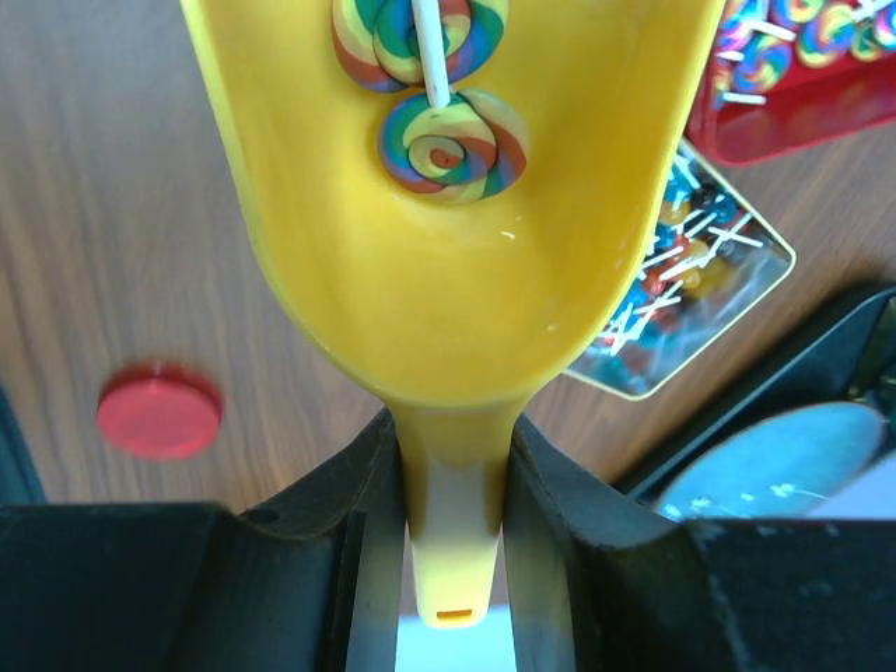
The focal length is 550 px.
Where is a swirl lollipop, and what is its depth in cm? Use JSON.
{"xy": [458, 153], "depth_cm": 9.6}
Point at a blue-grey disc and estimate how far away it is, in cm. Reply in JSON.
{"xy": [779, 468], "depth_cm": 50.9}
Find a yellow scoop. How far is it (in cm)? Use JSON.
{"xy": [452, 308], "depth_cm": 10.0}
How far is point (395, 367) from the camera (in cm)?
9.3
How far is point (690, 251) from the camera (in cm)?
30.1
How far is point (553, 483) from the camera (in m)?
0.089
